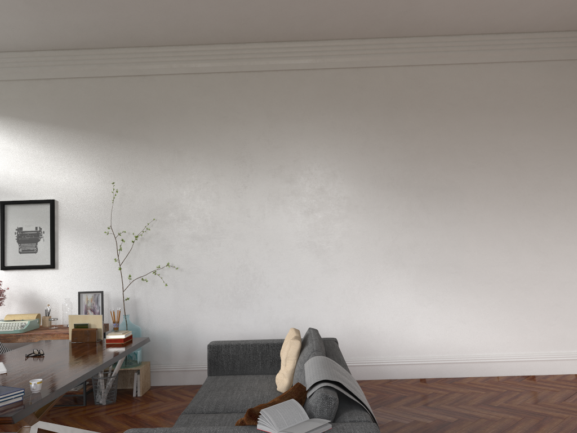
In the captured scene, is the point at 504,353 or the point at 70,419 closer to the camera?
the point at 70,419

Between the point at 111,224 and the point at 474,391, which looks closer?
the point at 474,391

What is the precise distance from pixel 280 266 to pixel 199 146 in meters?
1.72

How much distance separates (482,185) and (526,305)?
4.83ft

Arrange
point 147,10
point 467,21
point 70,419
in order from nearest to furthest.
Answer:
point 70,419, point 147,10, point 467,21

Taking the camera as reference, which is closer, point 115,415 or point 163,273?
point 115,415

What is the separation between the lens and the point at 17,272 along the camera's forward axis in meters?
5.88

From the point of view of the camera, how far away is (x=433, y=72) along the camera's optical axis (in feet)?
19.4

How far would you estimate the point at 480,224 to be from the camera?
5.83 m

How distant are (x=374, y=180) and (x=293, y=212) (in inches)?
40.6

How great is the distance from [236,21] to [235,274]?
2.81 meters

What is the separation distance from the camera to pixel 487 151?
5.87 m

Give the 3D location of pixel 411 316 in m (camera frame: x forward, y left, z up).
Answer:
(5.79, -1.43, -1.03)

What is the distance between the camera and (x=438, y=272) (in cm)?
581

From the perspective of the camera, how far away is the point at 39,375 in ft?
10.5

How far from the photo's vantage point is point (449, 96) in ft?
19.4

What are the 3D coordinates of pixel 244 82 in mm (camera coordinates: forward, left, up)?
(5954, 527, 1732)

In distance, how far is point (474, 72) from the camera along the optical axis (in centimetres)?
592

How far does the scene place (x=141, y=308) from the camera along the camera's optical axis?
19.2ft

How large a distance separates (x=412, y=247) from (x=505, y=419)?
2.13 m

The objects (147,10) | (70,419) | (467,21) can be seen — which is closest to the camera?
(70,419)

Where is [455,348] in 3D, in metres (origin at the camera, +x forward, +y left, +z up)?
(5.76, -1.93, -1.40)

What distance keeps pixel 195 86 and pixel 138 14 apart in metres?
1.04
